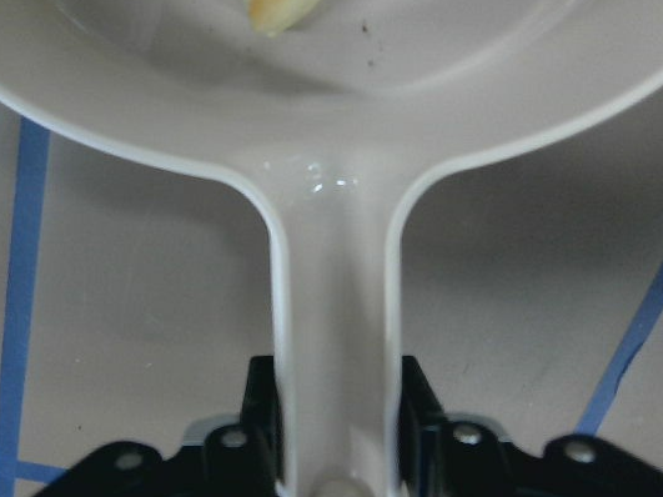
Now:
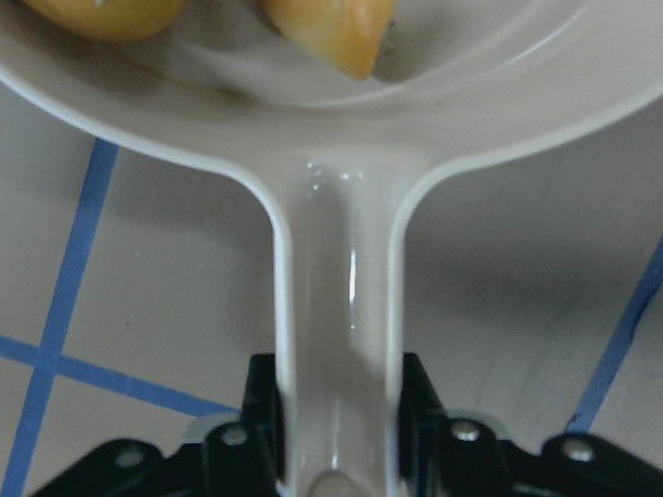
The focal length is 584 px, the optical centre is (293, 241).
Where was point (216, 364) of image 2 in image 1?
hidden
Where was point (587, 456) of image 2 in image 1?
on the gripper
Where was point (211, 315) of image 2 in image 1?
[167, 411]
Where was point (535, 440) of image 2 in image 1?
hidden
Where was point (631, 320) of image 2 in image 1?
[614, 377]
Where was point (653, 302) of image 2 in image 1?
[638, 358]
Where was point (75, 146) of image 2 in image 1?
out of view
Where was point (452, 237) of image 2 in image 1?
[417, 315]
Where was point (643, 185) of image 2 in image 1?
[627, 243]
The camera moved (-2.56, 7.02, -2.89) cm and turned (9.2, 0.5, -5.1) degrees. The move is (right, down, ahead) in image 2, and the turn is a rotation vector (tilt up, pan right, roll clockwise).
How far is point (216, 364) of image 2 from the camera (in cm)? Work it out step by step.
Match in image 1: hidden, so can't triangulate
Depth by eye ≈ 25.8 cm
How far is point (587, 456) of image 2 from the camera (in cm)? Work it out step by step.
Match in image 1: it moves with the camera, so can't triangulate
Depth by eye ≈ 10.1 cm
